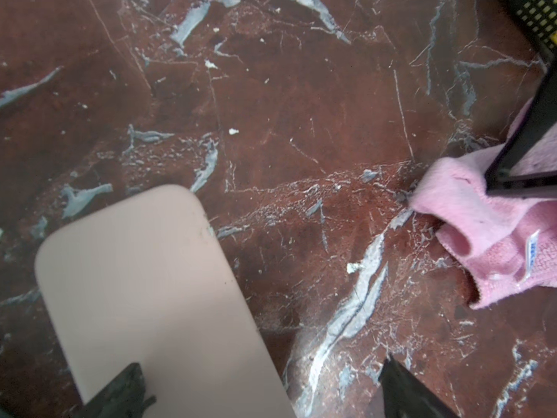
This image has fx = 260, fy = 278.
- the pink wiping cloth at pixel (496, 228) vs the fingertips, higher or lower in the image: higher
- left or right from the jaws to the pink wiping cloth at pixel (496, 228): right
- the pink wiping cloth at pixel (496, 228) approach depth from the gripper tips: 66 millimeters
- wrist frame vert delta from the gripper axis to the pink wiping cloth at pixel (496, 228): up: 21 millimeters
